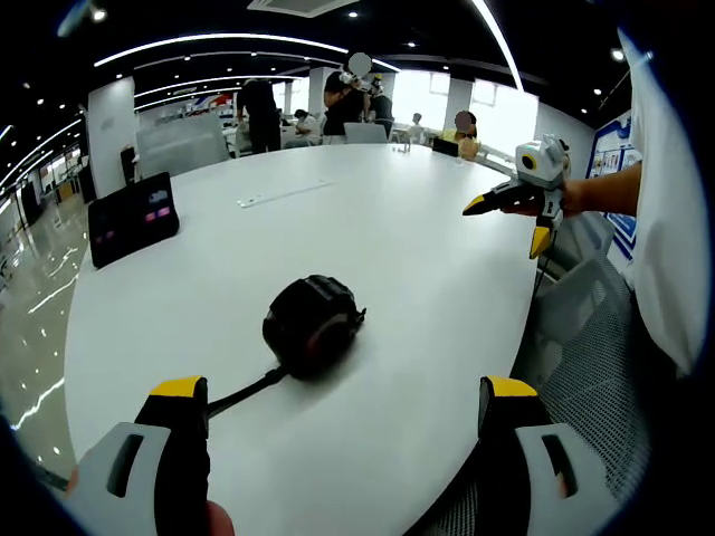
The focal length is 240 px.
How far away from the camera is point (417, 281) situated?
350mm

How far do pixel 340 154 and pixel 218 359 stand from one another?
3.642ft

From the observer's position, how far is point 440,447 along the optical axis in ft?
0.55

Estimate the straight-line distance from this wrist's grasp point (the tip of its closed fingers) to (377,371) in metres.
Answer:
0.13

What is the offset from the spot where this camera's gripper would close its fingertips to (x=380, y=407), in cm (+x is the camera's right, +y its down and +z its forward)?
(2.5, 7.4, 8.6)

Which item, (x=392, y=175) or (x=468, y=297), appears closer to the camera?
(x=468, y=297)

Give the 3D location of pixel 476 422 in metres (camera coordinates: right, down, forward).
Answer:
(0.130, 0.157, 0.182)

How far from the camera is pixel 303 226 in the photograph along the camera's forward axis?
456 mm

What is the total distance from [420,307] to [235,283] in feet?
0.86

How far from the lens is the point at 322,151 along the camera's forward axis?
1142 millimetres

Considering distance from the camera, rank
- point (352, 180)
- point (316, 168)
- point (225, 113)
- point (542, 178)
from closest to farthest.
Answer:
point (542, 178)
point (352, 180)
point (316, 168)
point (225, 113)

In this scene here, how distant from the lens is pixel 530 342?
0.880 ft

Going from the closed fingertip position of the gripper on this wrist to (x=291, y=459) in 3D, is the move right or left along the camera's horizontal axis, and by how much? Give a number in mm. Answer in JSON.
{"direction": "left", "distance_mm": 56}

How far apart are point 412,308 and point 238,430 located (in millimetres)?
254

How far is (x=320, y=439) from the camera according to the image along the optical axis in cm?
17.2

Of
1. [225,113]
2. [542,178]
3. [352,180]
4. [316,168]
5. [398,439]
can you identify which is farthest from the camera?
[225,113]

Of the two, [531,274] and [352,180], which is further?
[352,180]

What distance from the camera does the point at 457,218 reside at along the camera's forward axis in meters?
0.58

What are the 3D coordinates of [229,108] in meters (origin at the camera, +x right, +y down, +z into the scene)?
(-3.372, -4.492, 4.759)

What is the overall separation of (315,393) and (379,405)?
63mm

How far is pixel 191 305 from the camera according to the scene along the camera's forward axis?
27.0cm

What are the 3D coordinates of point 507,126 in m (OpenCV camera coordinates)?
(3.503, -3.235, 3.689)

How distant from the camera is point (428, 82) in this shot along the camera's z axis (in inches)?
169.68

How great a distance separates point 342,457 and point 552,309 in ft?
1.25

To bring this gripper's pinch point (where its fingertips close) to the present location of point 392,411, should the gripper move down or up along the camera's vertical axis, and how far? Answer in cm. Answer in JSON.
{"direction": "down", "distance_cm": 7.8}

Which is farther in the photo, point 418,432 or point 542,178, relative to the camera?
point 542,178

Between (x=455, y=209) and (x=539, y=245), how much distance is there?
41.5cm
